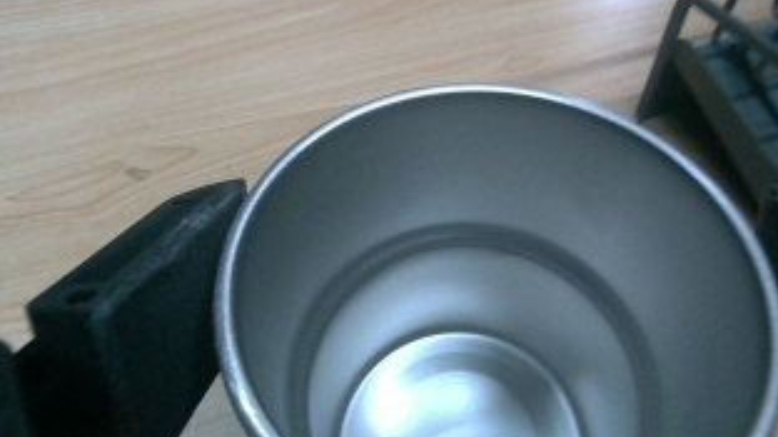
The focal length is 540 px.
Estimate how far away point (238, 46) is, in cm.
25.2
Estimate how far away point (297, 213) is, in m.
0.09
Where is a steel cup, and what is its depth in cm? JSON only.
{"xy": [499, 303], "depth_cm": 12.1}
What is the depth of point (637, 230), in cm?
9.0
